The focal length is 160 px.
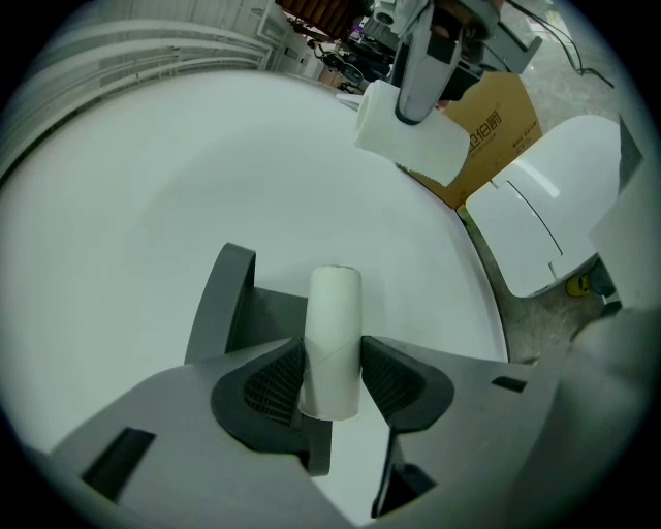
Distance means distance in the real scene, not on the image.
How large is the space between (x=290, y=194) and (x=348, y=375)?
0.28 metres

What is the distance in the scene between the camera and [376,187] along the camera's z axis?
0.46 m

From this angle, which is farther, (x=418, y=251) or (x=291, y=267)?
(x=418, y=251)

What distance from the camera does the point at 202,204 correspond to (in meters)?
0.18

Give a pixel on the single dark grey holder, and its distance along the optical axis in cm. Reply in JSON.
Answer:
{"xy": [230, 300], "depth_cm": 7.7}

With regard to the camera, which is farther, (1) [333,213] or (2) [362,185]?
(2) [362,185]

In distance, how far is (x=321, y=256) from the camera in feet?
0.77

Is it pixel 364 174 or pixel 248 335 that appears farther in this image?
pixel 364 174

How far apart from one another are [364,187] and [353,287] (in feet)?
1.28

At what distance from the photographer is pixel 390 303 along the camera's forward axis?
0.26m

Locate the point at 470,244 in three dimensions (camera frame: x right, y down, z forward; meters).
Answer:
(0.852, -0.113, 0.768)

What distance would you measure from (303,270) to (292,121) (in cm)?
57.7

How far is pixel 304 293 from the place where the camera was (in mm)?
193

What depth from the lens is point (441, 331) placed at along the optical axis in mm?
298

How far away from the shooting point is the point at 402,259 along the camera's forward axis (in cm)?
33.7

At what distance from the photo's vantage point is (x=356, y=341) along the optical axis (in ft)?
0.31

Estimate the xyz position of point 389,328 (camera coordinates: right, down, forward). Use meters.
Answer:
(0.095, 0.107, 0.235)

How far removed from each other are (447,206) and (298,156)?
37.08 inches
